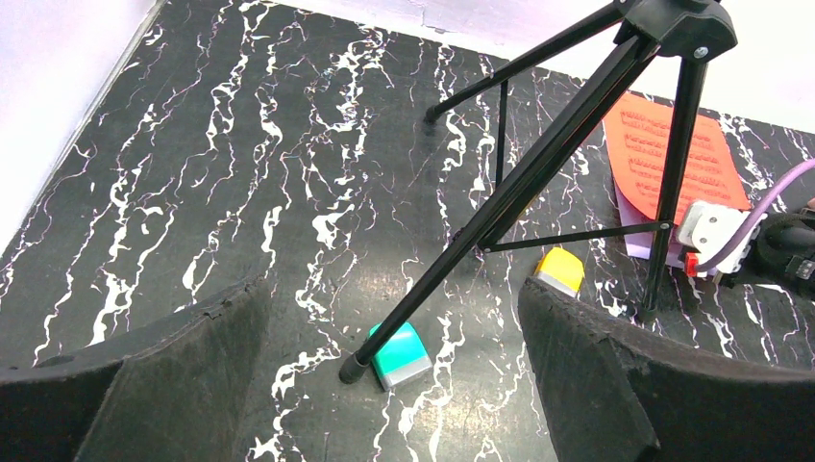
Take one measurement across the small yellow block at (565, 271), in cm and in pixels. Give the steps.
Physical size ≈ 4.5 cm
Edges: (542, 260), (582, 280)
Size in the image = √((582 − 542)² + (280 − 260)²) = 45 px
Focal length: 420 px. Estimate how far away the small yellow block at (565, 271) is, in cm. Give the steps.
Distance = focal length × physical size ÷ size in the image = 420 × 4.5 ÷ 45 = 42.0 cm
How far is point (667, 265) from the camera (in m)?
0.487
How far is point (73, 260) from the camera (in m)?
0.351
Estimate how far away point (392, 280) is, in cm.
40.4
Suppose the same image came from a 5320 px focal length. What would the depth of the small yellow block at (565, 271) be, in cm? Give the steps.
Distance = focal length × physical size ÷ size in the image = 5320 × 4.5 ÷ 45 = 532.0 cm
